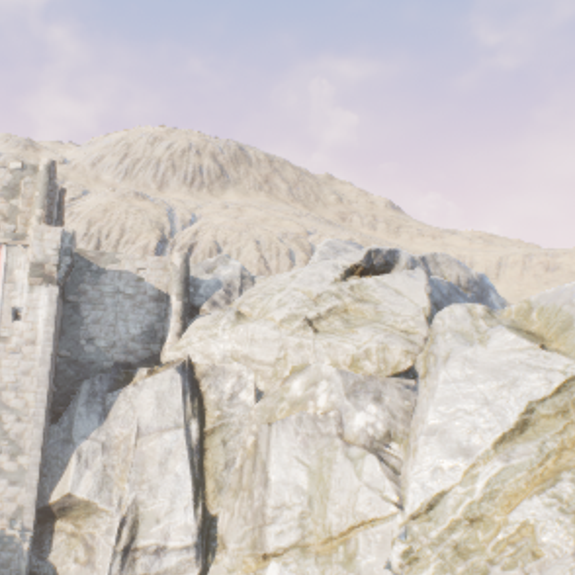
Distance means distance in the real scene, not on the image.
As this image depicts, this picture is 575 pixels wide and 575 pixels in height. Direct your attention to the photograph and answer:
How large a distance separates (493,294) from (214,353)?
2199cm

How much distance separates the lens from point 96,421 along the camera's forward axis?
1212 inches

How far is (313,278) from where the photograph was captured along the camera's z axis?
34.4 meters

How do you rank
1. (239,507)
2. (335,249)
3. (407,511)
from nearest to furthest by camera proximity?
(407,511) → (239,507) → (335,249)

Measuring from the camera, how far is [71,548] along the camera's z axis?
28098 mm

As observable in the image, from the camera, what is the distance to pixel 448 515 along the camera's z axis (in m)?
21.2

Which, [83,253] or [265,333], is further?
[83,253]

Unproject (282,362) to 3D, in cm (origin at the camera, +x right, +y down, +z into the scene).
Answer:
(-49, 359, 3040)

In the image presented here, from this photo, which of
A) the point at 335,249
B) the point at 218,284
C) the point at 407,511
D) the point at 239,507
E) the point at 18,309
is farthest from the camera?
the point at 335,249

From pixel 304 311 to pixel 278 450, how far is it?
8041mm

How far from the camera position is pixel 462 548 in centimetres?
2057

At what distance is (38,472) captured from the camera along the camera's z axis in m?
28.4

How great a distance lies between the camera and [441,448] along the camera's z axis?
22.3 metres

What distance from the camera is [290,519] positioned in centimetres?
2401

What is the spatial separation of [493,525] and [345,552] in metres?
4.77

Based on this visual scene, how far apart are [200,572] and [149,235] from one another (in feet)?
162

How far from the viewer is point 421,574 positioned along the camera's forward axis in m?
20.4

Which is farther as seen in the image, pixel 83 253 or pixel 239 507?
pixel 83 253

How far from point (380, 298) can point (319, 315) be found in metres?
3.24

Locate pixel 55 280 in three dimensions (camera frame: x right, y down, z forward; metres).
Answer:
(-11.63, -0.32, 29.57)

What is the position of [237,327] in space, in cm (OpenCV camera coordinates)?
(-275, 204, 3183)

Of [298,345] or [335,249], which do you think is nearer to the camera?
[298,345]

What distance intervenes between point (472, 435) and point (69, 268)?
1956 cm
